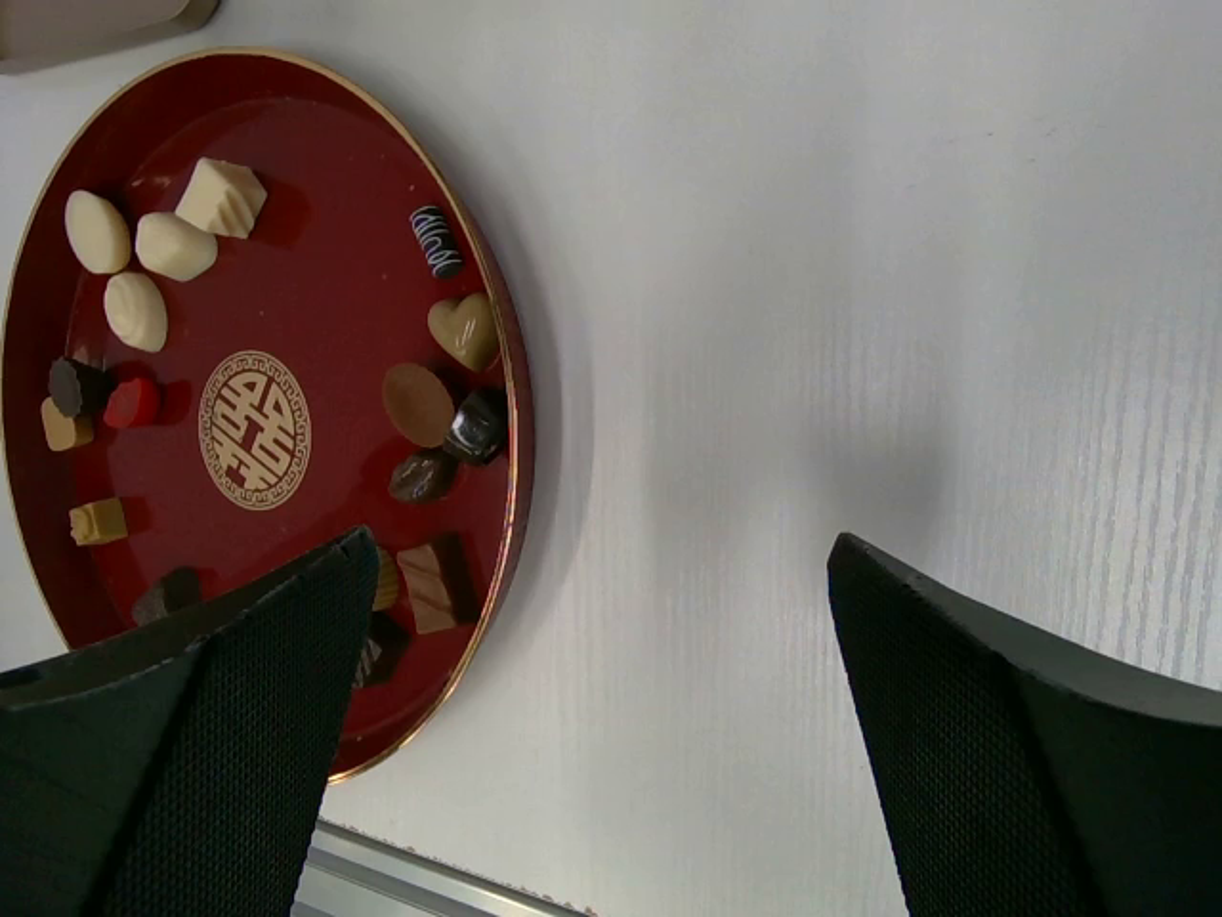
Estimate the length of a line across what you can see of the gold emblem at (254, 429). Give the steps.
Actual size ≈ 6.9 cm
Edge pixels: (254, 352), (254, 509)
Size in pixels = 509 - 352 = 157 px
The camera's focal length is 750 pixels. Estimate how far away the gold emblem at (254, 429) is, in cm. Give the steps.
Distance = focal length · actual size / size in pixels = 750 · 6.9 / 157 = 33.0 cm
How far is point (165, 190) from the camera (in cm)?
33.9
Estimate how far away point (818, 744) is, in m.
0.237
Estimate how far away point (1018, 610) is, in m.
0.210
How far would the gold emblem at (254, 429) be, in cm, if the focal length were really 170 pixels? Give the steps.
Distance = focal length · actual size / size in pixels = 170 · 6.9 / 157 = 7.5 cm
